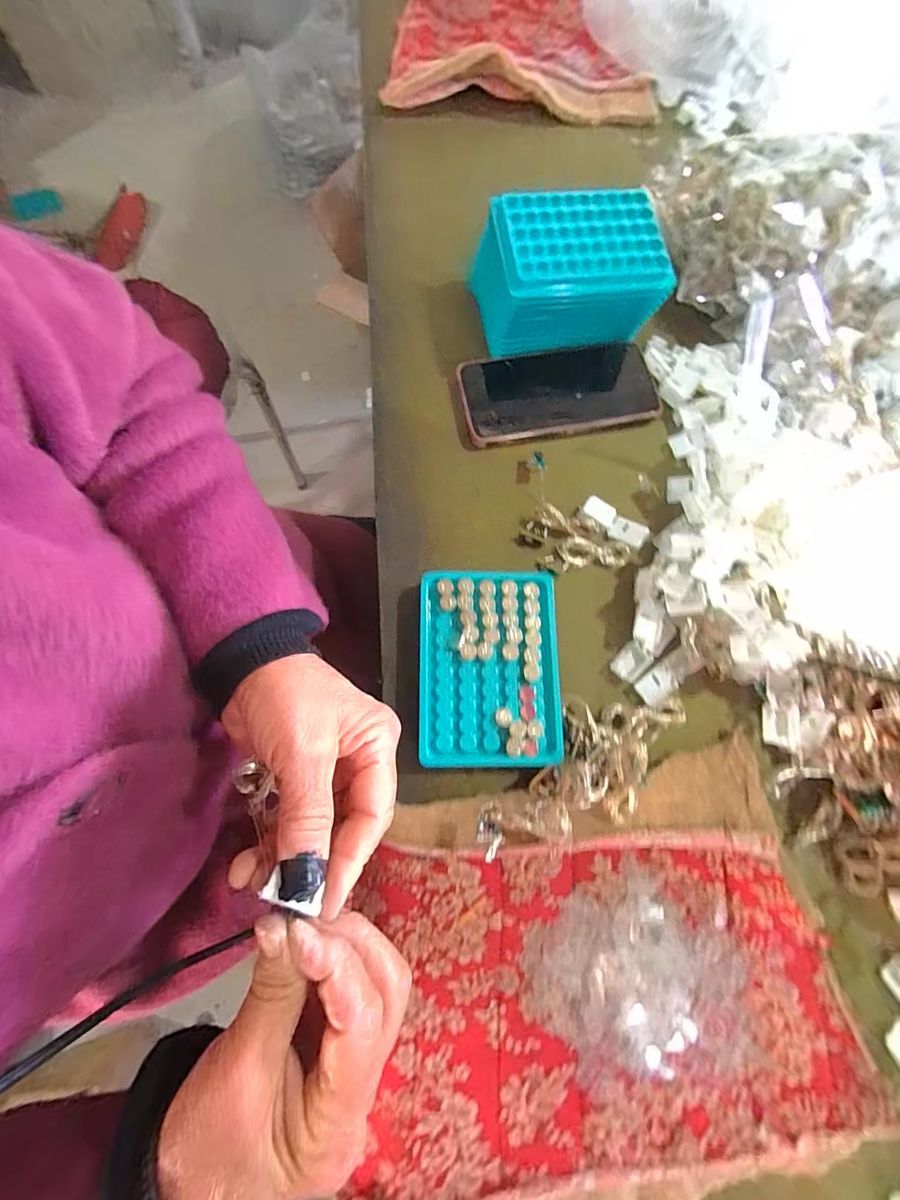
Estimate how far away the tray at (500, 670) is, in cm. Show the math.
Edge pixels: (487, 571), (487, 770)
Physical span ≈ 14.1 cm
Span in pixels = 770 - 571 = 199 px
Focal length ≈ 450 px
Distance = focal length · physical span / span in pixels = 450 · 14.1 / 199 = 31.9 cm
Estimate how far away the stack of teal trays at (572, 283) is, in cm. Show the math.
Edge pixels: (468, 279), (677, 279)
Physical span ≈ 17.4 cm
Span in pixels = 677 - 468 = 209 px
Distance = focal length · physical span / span in pixels = 450 · 17.4 / 209 = 37.5 cm
